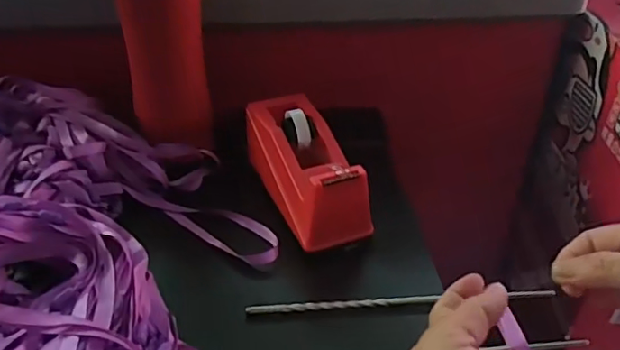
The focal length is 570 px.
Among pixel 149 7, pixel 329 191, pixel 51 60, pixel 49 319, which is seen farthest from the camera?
pixel 51 60

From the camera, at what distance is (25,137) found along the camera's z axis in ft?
1.696

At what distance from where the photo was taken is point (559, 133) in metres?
0.657

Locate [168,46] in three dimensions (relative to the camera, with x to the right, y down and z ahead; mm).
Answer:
(-125, -114, 502)

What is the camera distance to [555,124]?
66.8cm

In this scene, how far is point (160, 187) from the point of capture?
51.3 centimetres

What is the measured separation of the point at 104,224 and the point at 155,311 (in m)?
0.081

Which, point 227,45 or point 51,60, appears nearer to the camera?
point 227,45

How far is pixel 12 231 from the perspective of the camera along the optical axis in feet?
1.260

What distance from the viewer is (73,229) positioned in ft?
1.309

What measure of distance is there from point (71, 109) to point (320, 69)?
0.255m

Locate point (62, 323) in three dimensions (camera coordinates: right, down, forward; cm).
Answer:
(-14.1, 8.5, 32.4)

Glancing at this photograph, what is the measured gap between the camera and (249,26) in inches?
23.42

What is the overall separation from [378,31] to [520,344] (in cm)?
35.8

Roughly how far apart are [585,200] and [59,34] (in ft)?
2.087

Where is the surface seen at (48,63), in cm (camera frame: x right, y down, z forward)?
(-32.6, -13.8, 70.5)

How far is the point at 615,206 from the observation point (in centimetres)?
52.3

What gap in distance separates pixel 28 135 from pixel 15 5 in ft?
0.759

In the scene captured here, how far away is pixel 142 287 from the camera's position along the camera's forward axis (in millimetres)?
374

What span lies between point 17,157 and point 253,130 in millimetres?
203

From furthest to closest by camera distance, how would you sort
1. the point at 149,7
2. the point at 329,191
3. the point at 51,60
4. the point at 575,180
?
the point at 51,60 → the point at 575,180 → the point at 149,7 → the point at 329,191

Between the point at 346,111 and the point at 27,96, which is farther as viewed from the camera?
the point at 346,111

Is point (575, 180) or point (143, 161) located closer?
point (143, 161)
